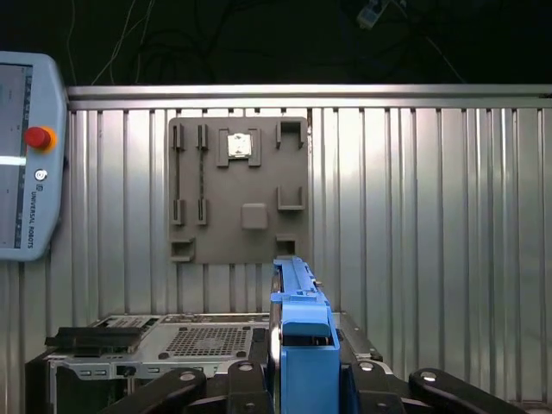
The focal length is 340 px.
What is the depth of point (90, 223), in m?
0.512
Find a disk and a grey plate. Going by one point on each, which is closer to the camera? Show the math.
Disk: at (302, 341), depth ≈ 12.5 cm
Grey plate: at (237, 185), depth ≈ 50.9 cm
Compare the depths: 12.5 < 50.9
Closer: disk
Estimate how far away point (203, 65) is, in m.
1.349
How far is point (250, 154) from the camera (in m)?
0.498
